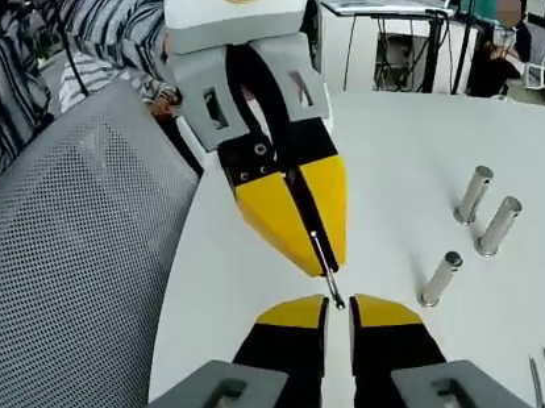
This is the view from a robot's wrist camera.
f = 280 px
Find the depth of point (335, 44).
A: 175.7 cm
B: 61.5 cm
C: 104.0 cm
A
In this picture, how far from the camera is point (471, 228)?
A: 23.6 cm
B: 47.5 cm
A
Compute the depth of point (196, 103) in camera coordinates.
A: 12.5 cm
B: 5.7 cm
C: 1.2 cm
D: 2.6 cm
A
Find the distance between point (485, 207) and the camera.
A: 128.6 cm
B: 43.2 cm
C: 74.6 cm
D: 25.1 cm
D
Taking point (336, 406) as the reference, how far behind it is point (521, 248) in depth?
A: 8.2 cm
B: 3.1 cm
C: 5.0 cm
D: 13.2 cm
C
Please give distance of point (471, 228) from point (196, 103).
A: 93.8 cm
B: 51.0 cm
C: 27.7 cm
C
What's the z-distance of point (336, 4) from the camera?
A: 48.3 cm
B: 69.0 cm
A
